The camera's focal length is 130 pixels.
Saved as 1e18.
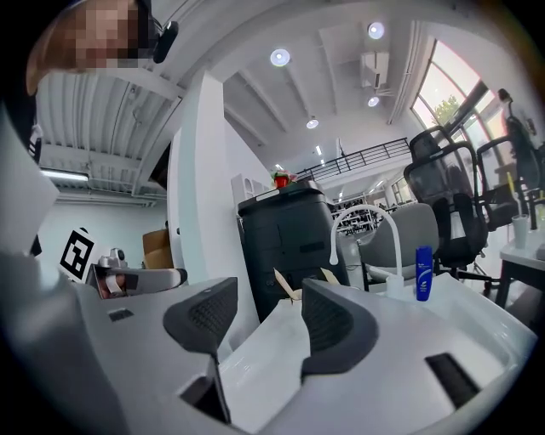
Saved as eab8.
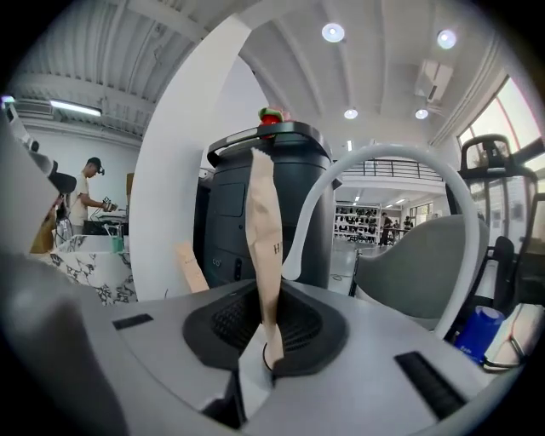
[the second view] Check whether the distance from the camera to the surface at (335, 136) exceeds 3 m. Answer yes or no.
Yes.

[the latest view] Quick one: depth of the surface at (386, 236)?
4.24 m.

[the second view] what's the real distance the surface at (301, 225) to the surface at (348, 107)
6.27 m.

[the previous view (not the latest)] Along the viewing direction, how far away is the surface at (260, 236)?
0.71 m.

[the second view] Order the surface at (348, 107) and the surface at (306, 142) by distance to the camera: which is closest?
The surface at (306, 142).

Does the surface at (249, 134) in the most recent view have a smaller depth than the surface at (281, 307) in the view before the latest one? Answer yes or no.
Yes.

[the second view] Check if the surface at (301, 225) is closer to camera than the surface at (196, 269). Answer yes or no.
Yes.

